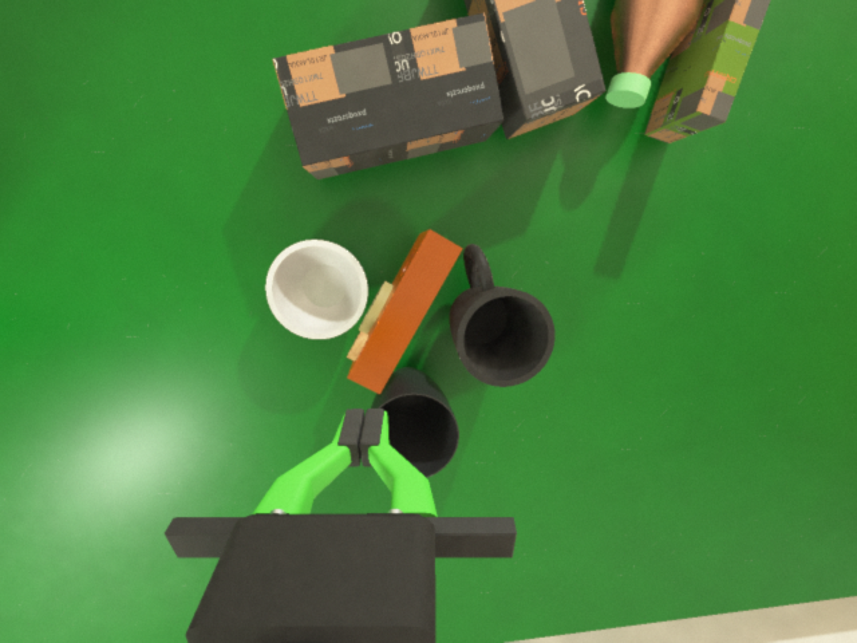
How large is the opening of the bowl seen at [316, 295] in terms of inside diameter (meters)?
0.071
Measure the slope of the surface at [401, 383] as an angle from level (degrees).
87
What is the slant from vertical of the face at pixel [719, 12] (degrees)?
0
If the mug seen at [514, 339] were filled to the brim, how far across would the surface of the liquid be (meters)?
0.063
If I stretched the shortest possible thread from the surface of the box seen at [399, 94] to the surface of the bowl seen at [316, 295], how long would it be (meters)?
0.051
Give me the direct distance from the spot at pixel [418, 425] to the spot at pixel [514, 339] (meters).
0.118
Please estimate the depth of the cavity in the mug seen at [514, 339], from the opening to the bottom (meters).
0.086
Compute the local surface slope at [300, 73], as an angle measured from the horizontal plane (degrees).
0
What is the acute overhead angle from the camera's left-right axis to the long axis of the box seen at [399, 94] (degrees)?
13
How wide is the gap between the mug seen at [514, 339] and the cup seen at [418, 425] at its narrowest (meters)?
0.028
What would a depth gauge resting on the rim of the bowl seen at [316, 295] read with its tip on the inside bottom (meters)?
0.036
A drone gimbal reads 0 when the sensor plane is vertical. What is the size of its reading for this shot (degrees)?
78
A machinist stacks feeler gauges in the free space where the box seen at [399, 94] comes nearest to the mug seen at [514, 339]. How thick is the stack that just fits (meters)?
0.081
